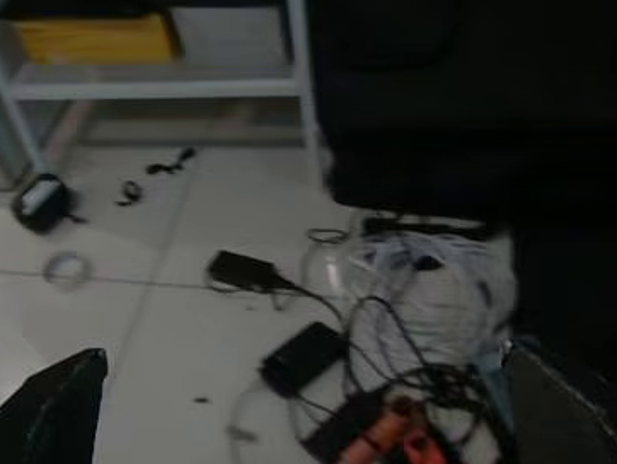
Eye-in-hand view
[request] What's the distance to the surface at (336, 430) from the camera position (meters)? A rough figure will do.
[reply] Roughly 0.90m.
[request] Tell me the distance between the surface at (31, 280) and the surface at (459, 77). I need it in meters. A rough figure will do.
[reply] My estimate is 0.75m.
[request] Pick the nearer of the surface at (31, 280) and the surface at (459, 77).
[reply] The nearer one is the surface at (459, 77).
[request] Say whether the surface at (126, 280) sits closer to the lens than the surface at (17, 171) does. (Y/N)
[reply] Y
[request] Quick one: depth of the surface at (98, 314) (meters)? A rough figure will do.
[reply] Somewhere near 1.09m.
[request] What's the depth to the surface at (150, 12) (meters)? A rough figure will do.
[reply] Somewhere near 1.06m.
